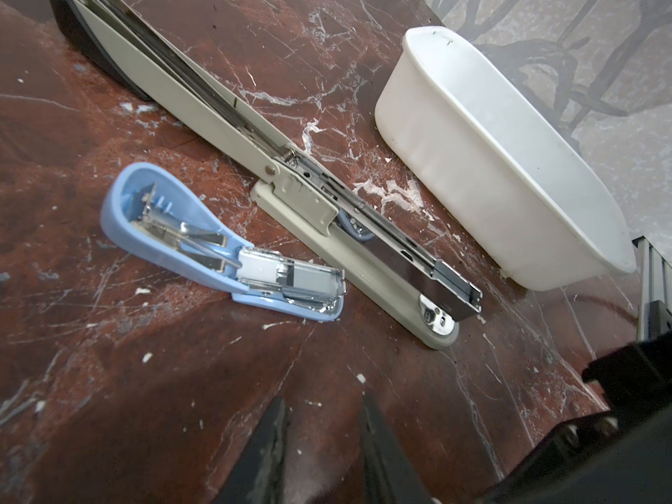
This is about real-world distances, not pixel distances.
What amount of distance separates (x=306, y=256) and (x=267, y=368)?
0.061 m

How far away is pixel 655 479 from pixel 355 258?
125mm

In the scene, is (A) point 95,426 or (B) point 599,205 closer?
(A) point 95,426

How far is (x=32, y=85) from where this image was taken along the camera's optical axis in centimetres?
13.0

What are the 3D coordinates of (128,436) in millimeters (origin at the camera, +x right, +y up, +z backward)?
(-72, -59, -94)

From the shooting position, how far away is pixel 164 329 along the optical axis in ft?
0.371

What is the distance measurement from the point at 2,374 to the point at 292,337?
0.330ft

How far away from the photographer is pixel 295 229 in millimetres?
163

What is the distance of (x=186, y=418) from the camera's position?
0.342 feet

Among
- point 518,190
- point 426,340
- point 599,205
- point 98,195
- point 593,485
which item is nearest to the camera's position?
point 593,485

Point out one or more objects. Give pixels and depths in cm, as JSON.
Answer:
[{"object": "blue stapler", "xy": [222, 257], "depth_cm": 11.8}, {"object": "red marble table", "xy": [117, 393], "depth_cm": 9.8}, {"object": "long beige stapler", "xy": [313, 196], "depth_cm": 15.0}]

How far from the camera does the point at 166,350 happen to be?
11.1 cm

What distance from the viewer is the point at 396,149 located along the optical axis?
0.828ft

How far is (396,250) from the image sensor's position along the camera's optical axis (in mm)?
156

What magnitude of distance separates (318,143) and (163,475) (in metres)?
0.196

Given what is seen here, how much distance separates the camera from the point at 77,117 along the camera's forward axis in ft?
0.439

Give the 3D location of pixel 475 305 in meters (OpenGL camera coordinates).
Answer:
(0.078, -0.028, -0.163)

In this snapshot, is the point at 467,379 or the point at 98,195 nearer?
the point at 98,195
